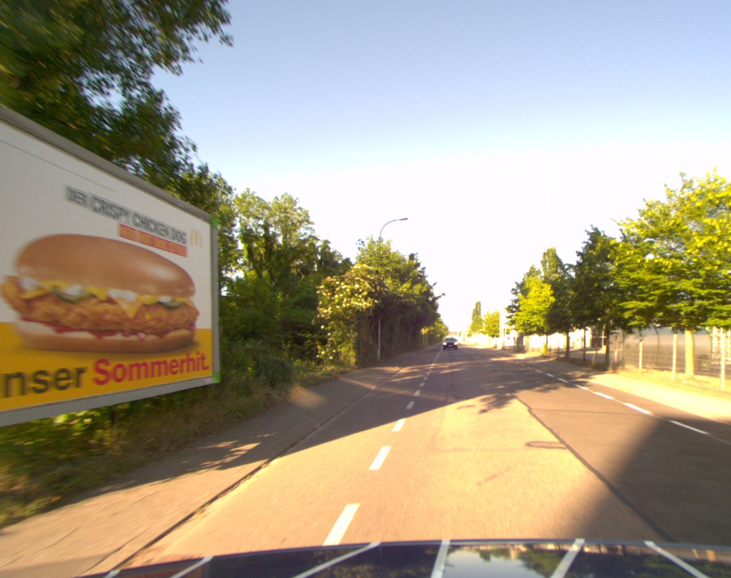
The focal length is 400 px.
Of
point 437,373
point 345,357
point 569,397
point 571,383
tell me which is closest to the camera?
point 569,397

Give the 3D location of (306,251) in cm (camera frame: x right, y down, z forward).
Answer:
(-840, -564, 6822)

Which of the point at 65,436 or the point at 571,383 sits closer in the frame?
the point at 65,436

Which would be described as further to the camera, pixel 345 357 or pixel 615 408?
pixel 345 357

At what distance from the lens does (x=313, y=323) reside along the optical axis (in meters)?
23.7

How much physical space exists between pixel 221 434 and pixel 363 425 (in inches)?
96.2

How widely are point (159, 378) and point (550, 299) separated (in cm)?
3230

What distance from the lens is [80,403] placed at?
16.2ft

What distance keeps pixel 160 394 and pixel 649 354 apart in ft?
73.9

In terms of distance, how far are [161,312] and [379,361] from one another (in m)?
17.9

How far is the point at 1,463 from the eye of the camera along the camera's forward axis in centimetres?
440

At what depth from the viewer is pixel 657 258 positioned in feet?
39.0

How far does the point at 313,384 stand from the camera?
12.7m

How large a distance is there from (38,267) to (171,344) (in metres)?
2.04

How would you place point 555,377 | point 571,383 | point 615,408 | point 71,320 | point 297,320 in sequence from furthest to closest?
1. point 297,320
2. point 555,377
3. point 571,383
4. point 615,408
5. point 71,320

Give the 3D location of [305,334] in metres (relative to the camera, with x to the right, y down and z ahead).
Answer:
(-3.35, 2.89, 25.39)

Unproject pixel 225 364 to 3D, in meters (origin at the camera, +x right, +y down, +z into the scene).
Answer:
(-2.73, 1.59, 8.77)

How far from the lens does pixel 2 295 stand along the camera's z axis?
171 inches

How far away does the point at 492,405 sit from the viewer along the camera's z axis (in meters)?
8.67

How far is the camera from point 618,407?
27.4 ft

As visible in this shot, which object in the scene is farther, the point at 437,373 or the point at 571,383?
the point at 437,373

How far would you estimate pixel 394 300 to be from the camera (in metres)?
21.9

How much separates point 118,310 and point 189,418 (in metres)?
2.17
